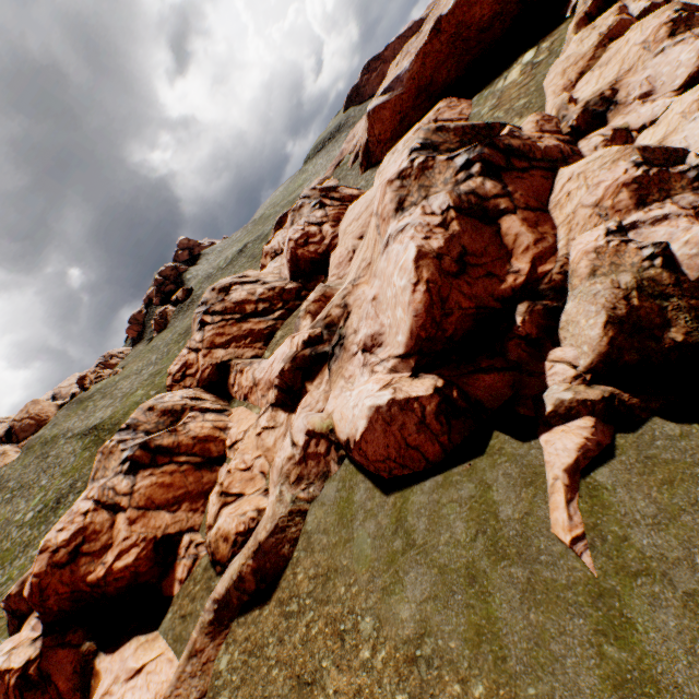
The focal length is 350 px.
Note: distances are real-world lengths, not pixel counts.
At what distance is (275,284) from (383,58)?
7227 cm

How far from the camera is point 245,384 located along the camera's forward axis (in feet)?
97.7

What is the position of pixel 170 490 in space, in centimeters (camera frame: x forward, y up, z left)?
(2283, -924, 1166)

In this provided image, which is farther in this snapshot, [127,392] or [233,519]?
[127,392]

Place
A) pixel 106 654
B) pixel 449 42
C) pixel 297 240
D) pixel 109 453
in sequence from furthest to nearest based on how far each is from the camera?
pixel 449 42
pixel 297 240
pixel 109 453
pixel 106 654

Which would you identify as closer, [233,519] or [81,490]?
[233,519]

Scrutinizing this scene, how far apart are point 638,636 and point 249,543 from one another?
14.9 metres

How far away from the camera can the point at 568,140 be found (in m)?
18.2

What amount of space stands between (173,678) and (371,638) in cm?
1013

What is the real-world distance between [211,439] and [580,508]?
23354mm

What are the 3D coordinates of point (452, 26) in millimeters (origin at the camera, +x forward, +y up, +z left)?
(38906, 35927, -11490)

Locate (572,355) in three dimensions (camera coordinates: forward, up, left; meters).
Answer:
(11.32, -0.19, -7.23)

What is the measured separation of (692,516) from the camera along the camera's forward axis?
26.3 ft

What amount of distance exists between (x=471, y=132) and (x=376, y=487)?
62.7 feet

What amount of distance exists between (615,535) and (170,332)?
7351 cm

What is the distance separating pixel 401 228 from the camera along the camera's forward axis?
16.5 m

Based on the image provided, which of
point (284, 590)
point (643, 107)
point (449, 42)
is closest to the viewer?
point (284, 590)

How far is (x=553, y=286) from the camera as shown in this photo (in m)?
12.8

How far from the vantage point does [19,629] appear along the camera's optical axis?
25.8 m

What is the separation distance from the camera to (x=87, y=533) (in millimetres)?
21062

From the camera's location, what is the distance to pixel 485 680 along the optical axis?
8.73 meters

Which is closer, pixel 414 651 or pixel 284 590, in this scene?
pixel 414 651

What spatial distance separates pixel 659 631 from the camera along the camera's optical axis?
290 inches
